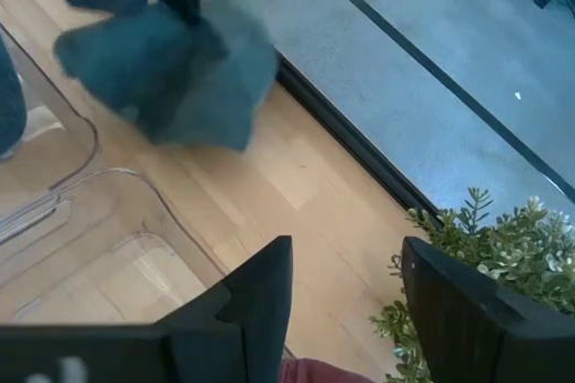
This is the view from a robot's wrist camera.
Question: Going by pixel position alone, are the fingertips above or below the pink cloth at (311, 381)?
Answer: Above

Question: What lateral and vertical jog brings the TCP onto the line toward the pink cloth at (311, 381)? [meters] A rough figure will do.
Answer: 0.01 meters left, then 0.09 meters down

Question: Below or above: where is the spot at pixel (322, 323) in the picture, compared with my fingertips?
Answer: Below

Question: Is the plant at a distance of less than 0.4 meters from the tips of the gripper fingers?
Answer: Yes

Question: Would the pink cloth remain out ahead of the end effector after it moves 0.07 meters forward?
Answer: No

